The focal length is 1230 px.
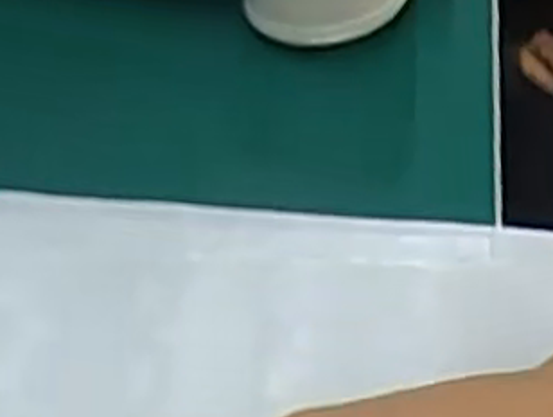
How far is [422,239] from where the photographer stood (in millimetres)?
349

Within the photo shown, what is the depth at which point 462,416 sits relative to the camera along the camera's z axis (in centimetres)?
24.1

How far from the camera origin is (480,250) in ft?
1.129

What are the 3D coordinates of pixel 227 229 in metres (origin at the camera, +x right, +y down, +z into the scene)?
(-0.014, 0.006, 0.356)

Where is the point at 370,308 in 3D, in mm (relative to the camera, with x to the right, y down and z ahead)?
(25, 27, 332)

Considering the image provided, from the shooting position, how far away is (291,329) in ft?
1.078

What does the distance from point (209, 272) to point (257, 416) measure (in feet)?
0.150

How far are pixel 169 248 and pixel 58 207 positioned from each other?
0.039 meters

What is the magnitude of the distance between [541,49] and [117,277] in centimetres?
34.0

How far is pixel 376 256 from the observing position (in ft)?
1.134

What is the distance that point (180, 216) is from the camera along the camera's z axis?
35.9 centimetres

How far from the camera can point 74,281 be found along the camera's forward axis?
34.2 cm

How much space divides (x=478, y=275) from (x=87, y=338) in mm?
108

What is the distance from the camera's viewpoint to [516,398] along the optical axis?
9.72 inches

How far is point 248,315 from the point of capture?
0.332 m

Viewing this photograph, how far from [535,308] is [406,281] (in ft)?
0.116

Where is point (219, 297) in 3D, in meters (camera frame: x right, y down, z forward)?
(-0.015, 0.024, 0.335)
